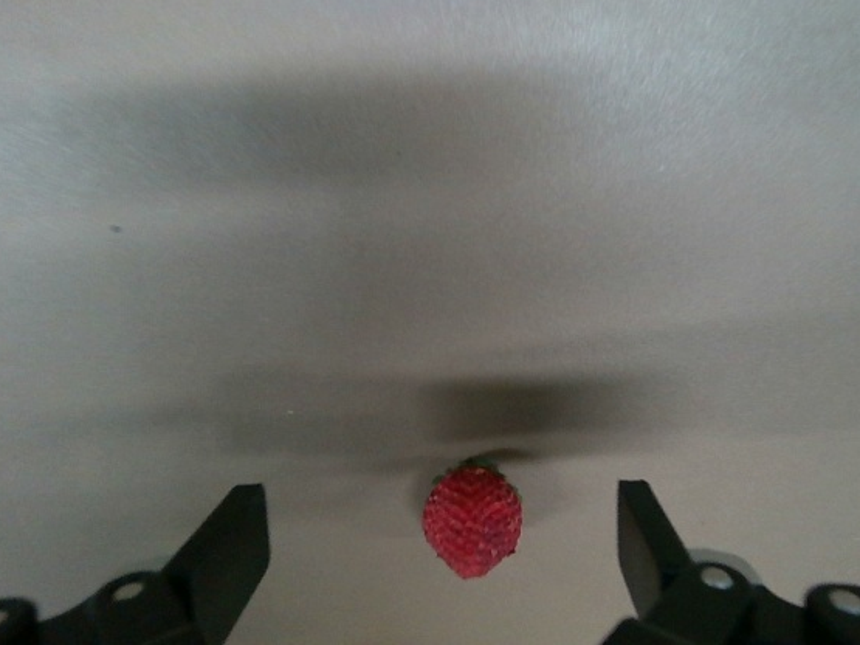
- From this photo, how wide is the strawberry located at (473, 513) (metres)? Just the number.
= 0.032
